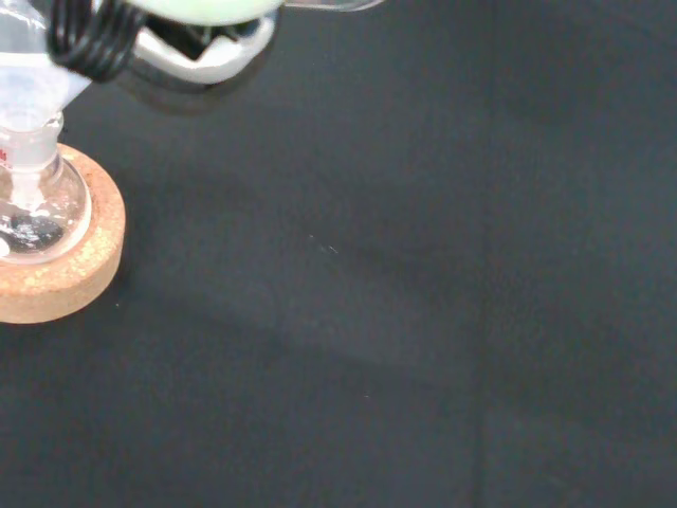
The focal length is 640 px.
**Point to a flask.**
(31, 207)

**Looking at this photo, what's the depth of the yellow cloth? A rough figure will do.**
The camera can't see the yellow cloth from here.

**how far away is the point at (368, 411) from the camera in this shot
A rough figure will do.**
32 cm

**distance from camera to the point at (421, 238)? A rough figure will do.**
39 cm

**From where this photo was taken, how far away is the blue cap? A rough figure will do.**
I can't spot any blue cap.

